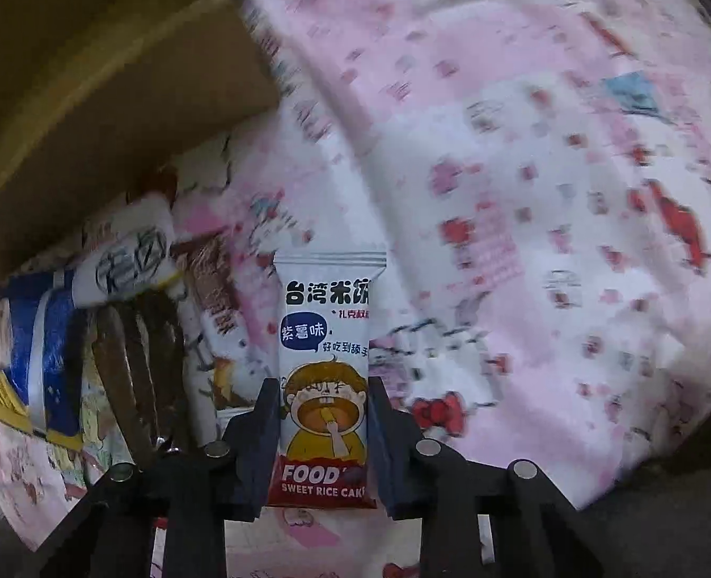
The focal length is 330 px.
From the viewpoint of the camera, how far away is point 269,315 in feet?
0.446

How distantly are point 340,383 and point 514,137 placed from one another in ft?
0.426

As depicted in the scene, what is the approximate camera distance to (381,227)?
0.442ft

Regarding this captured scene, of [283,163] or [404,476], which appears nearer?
[404,476]

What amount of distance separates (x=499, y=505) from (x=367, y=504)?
2.12 inches

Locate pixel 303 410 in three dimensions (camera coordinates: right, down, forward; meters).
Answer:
(-0.017, 0.042, 0.106)

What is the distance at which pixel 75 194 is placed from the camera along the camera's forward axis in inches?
4.49

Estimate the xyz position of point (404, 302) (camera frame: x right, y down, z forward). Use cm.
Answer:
(2.0, 0.5, 13.2)

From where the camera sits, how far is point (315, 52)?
5.68 inches

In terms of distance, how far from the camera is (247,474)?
6.8cm

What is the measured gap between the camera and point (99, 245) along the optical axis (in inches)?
5.07

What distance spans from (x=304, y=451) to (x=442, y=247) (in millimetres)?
95

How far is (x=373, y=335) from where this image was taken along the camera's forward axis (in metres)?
0.129

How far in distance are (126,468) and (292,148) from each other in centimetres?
14.6

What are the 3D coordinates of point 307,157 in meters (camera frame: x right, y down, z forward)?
(-0.021, -0.062, 0.143)

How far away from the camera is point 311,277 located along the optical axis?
0.387 ft

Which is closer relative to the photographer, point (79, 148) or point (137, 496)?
point (137, 496)

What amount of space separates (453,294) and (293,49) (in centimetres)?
15.8

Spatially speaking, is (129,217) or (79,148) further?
(129,217)

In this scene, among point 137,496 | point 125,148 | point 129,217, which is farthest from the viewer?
point 129,217

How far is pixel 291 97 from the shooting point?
0.491ft

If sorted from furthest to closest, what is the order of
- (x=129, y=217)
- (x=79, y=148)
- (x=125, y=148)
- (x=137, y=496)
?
(x=129, y=217) > (x=125, y=148) > (x=79, y=148) > (x=137, y=496)
